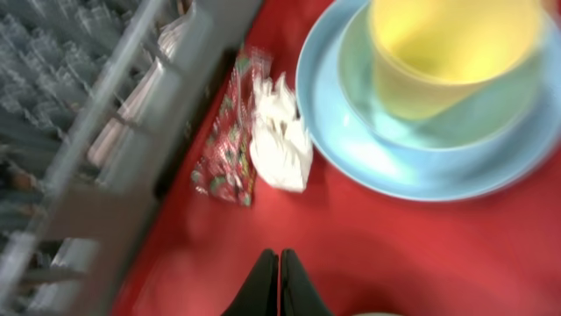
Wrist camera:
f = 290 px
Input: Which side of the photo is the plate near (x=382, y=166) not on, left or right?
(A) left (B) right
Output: (A)
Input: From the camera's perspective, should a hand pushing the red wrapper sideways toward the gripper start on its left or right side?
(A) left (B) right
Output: (A)
